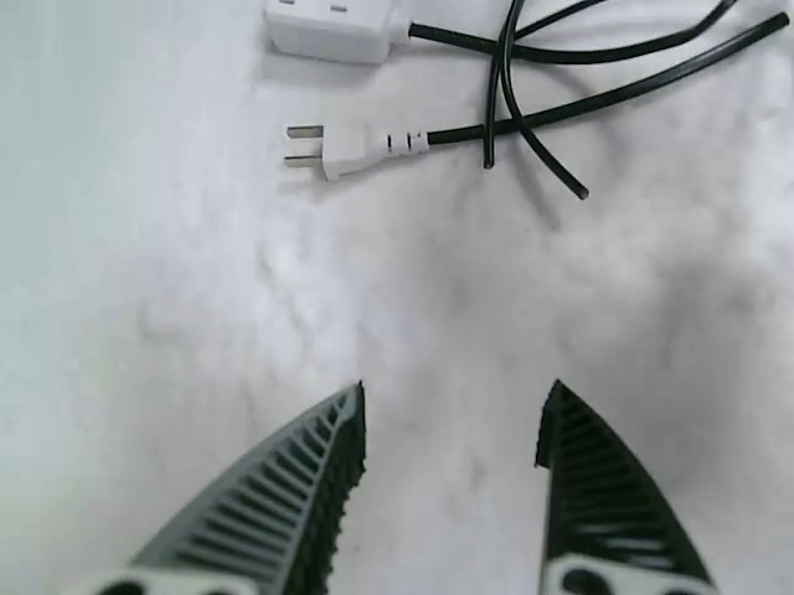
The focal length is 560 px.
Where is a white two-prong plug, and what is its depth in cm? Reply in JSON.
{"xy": [345, 148], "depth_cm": 20.4}
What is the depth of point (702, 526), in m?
0.15
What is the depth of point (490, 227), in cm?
19.2
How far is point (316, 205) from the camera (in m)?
0.21
